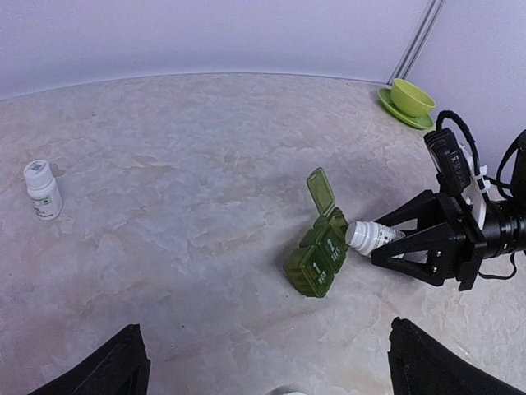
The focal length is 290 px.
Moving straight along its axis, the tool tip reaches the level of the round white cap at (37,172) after 11.9 centimeters.
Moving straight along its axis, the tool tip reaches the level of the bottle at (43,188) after 11.9 centimeters.
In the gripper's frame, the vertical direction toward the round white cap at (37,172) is up.
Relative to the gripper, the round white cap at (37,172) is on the left.
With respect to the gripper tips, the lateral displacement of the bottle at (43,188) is 18.8 centimeters left.
